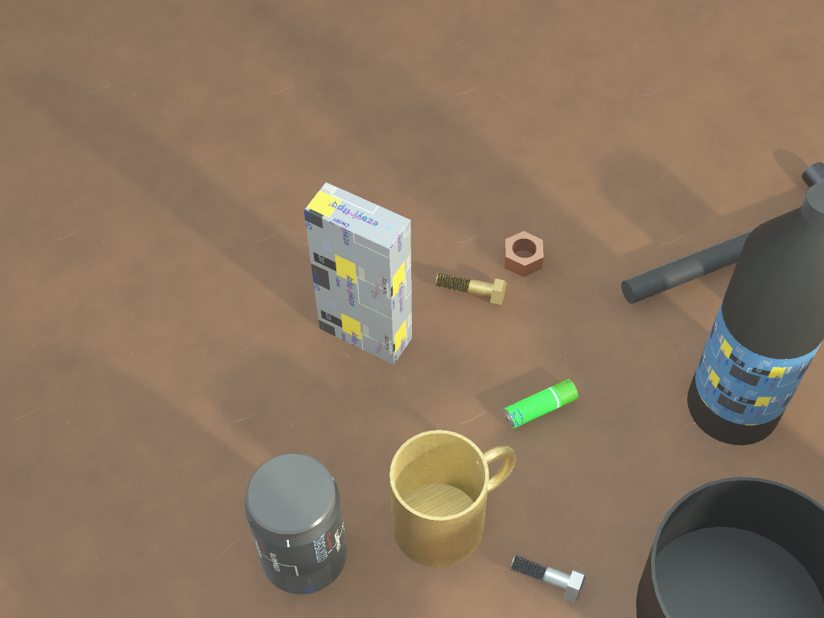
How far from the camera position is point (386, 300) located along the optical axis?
41.56 inches

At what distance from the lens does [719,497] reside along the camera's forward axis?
3.267 feet

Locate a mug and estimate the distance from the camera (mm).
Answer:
(442,490), 1068 mm

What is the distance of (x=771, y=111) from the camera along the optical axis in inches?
52.29

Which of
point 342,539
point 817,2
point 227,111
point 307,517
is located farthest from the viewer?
point 817,2

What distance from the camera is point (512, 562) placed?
1013mm

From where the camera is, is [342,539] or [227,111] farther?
[227,111]

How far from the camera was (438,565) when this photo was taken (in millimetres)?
1026

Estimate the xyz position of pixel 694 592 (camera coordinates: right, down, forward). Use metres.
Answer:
(0.244, 0.245, 1.013)

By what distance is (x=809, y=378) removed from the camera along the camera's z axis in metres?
1.135

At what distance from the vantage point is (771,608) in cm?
100.4

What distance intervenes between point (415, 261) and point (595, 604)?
39.8 cm

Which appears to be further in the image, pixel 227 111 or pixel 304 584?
pixel 227 111

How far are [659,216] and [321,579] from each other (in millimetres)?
535

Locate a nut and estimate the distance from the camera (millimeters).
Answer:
(525,245), 1214 millimeters

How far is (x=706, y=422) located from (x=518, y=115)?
431 millimetres

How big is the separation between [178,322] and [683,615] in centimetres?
55.7

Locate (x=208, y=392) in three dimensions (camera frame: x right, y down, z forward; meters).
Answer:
(-0.197, 0.080, 1.131)

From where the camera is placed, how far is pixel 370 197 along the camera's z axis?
1.263m
